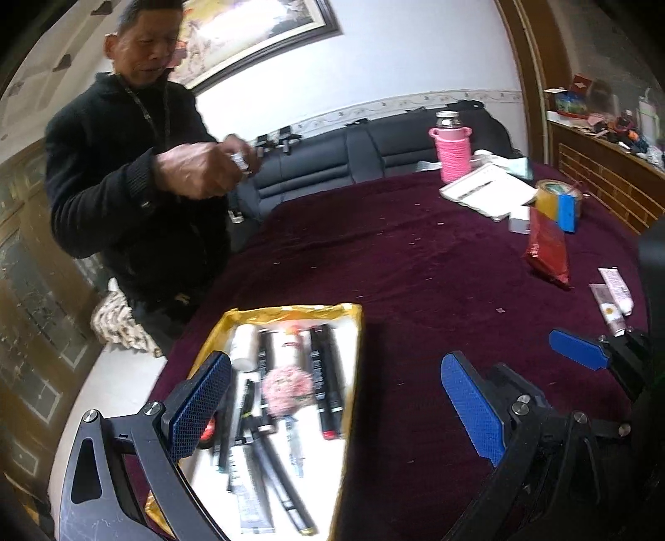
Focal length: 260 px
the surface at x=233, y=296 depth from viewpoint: 43.4 centimetres.
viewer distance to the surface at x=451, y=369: 9.7 centimetres.
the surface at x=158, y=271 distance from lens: 44.7 centimetres.
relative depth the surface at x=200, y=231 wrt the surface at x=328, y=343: 22.6 centimetres.
